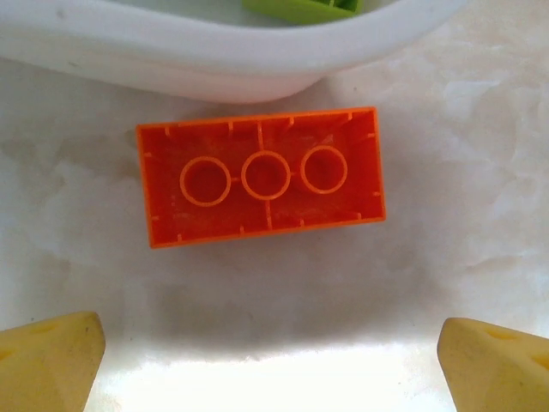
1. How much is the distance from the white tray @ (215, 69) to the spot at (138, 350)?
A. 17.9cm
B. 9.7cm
B. 9.7cm
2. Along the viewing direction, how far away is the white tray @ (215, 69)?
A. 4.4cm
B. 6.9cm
A. 4.4cm
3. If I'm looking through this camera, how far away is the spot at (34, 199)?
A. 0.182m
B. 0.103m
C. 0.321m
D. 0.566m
B. 0.103m
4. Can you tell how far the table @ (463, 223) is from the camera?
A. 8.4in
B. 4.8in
B. 4.8in
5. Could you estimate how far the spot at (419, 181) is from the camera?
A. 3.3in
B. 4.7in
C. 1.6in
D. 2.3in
B. 4.7in
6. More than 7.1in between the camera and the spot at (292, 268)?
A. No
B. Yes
A. No
